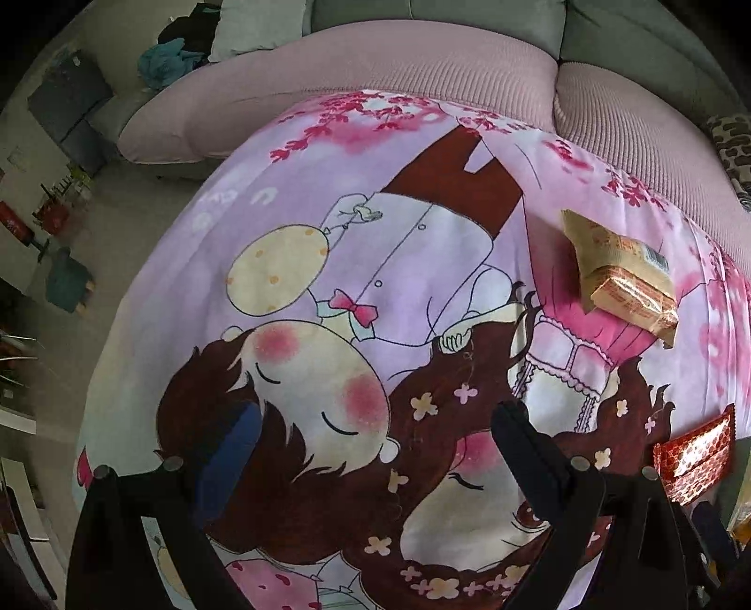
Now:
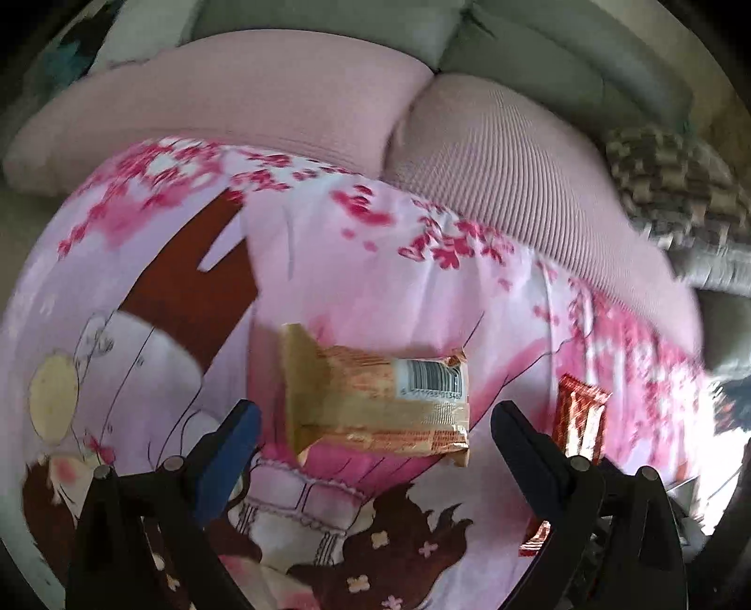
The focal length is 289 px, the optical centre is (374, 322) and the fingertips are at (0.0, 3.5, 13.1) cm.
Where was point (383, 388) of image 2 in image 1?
[637, 250]
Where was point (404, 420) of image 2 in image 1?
[650, 278]
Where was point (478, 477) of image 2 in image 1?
[678, 363]
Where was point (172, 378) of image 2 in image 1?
[460, 242]
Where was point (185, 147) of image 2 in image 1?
[394, 96]
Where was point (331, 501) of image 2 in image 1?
[591, 364]
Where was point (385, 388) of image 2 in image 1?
[638, 251]
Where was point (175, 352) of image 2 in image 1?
[461, 222]
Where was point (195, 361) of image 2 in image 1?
[484, 229]
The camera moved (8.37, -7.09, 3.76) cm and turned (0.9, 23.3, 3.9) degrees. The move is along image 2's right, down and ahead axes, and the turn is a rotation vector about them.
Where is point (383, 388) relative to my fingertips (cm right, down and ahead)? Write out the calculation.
In image 1: (637, 250)
Lens distortion: too large to triangulate
Depth by eye ≈ 11.3 cm
Right of the camera = (x − centre x) × depth ÷ focal length = (383 − 374) × 11.3 ÷ 289 = 0.4 cm
Down from the camera = (y − centre y) × depth ÷ focal length = (388 − 322) × 11.3 ÷ 289 = 2.6 cm
Offset = (right, down, depth) − fingertips = (0.4, 2.6, 11.3) − (0.0, 3.5, 13.1) = (0.4, -0.9, -1.8) cm
Would closing now pinch that exact spot? maybe
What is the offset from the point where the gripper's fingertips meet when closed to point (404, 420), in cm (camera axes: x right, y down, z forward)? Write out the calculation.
In image 1: (650, 278)
Lens distortion: too large to triangulate
Depth by eye ≈ 11.4 cm
Right of the camera ≈ 1.3 cm
Down from the camera ≈ 4.0 cm
Offset = (right, down, depth) − fingertips = (1.3, 4.0, 11.4) − (0.0, 3.5, 13.1) = (1.3, 0.5, -1.7) cm
Would closing now pinch that exact spot? yes
